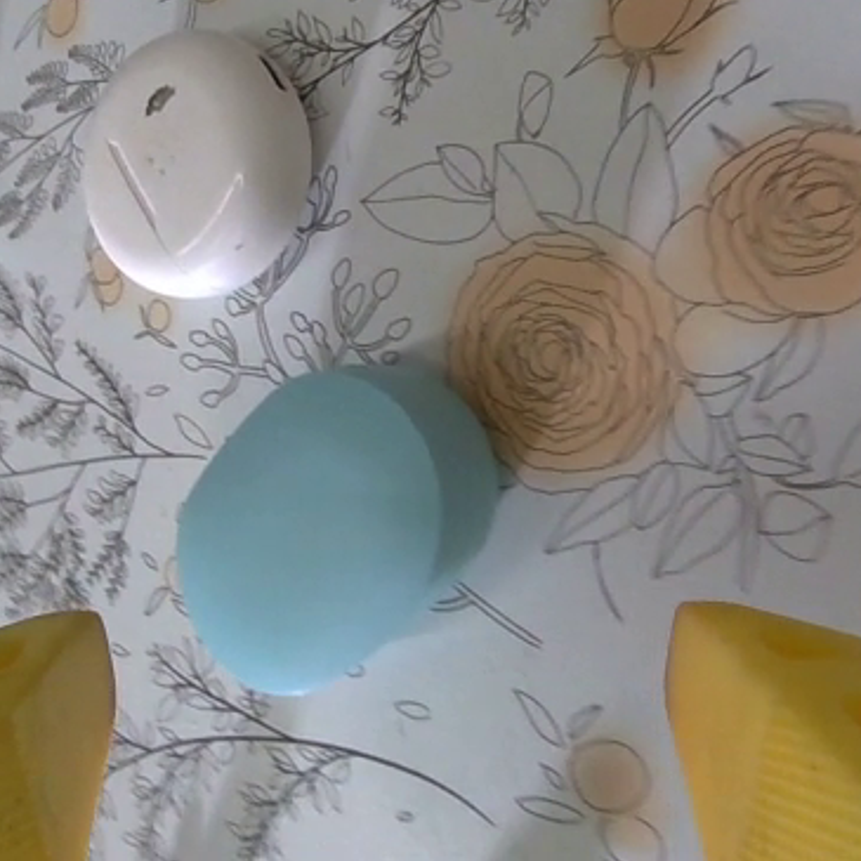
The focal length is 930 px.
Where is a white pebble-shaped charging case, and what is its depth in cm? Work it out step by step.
Pixel: (196, 156)
Opposite edges: (198, 31), (198, 296)
Size in the image = 296 − 31 = 265 px
Physical size ≈ 4.7 cm
Distance = focal length × physical size / size in the image = 930 × 4.7 / 265 = 16.5 cm
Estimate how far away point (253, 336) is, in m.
0.181
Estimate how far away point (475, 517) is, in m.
0.139
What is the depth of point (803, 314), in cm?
12.5
